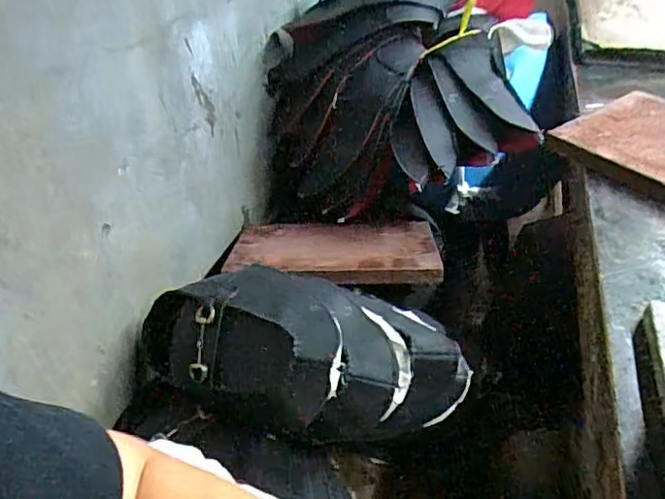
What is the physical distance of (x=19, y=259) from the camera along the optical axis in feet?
1.568

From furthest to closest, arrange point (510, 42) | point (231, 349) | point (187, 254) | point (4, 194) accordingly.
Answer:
point (510, 42)
point (187, 254)
point (231, 349)
point (4, 194)

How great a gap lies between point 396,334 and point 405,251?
217mm

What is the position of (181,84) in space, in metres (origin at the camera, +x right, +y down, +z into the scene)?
(-0.181, -0.197, 0.675)

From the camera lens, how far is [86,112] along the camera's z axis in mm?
531

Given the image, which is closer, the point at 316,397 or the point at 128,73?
the point at 316,397

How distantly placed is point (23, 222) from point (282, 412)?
0.926 feet

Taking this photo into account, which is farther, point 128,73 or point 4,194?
point 128,73

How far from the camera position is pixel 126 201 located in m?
0.604

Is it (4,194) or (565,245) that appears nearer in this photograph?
(4,194)

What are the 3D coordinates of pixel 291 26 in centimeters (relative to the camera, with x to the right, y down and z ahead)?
(-6.4, -35.1, 88.6)

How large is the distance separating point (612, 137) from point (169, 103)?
20.24 inches

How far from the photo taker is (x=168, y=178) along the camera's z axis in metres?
0.677

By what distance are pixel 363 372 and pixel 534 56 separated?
0.623 m

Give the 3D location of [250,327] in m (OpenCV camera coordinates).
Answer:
(-0.075, 0.072, 0.517)

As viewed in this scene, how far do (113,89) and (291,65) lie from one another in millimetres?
341

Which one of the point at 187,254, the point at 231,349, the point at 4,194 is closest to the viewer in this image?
the point at 4,194

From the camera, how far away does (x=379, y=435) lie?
578 mm

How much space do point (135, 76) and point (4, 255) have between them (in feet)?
0.783

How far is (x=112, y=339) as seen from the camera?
61.4cm

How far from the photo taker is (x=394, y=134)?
0.766 metres

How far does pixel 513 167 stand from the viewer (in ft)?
2.820

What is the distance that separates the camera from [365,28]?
774 mm
